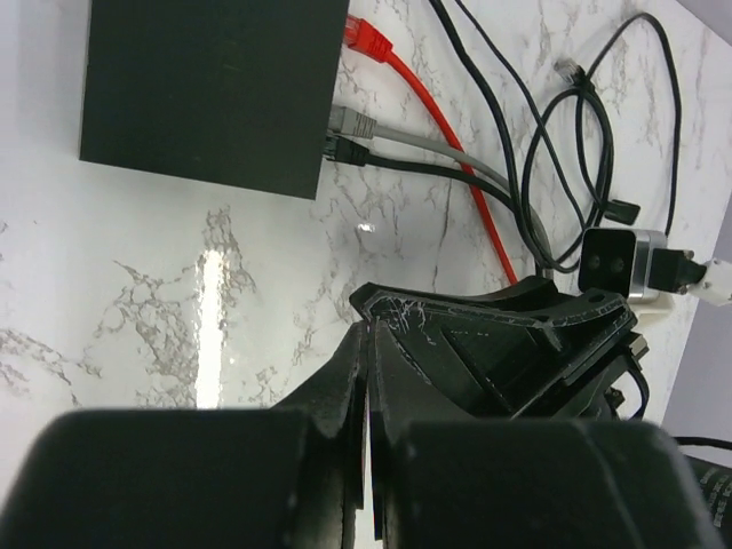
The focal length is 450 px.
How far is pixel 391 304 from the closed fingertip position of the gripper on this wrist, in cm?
5.3

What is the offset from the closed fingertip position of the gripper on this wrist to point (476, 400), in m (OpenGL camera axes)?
(0.051, -0.040, -0.062)

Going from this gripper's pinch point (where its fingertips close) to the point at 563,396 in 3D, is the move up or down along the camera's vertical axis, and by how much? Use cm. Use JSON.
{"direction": "down", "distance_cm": 3.8}

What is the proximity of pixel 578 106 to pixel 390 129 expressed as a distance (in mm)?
176

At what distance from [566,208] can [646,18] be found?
6.97 inches

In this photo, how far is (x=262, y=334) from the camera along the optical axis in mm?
253

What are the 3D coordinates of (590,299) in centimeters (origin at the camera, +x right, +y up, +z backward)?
(10.8, -1.1, -22.1)

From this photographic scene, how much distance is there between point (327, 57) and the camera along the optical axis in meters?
0.207

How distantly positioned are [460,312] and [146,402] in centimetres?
16.3

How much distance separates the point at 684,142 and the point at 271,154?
1.589ft

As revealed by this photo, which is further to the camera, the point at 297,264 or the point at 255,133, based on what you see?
the point at 297,264

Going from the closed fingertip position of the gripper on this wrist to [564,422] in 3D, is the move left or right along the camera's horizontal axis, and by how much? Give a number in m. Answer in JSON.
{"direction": "right", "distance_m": 0.016}

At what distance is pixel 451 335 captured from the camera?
0.680 feet

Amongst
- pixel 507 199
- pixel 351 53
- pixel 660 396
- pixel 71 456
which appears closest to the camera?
pixel 71 456

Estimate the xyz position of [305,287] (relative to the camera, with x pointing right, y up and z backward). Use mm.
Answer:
(-39, -7, -261)

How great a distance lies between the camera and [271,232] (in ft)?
0.788

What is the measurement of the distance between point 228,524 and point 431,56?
287mm

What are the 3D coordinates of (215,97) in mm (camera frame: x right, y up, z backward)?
(-65, 74, -184)

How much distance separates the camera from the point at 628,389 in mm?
558

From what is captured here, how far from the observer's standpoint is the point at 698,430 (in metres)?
0.680

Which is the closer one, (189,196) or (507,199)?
(189,196)

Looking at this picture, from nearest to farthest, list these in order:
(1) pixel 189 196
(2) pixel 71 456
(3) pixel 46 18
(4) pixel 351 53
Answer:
(2) pixel 71 456
(3) pixel 46 18
(1) pixel 189 196
(4) pixel 351 53

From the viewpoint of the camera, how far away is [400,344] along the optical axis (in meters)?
0.203

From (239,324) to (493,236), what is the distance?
194 mm

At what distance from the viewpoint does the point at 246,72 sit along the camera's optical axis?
0.188m

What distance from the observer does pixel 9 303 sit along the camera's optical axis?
0.601 feet

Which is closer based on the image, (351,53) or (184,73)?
(184,73)
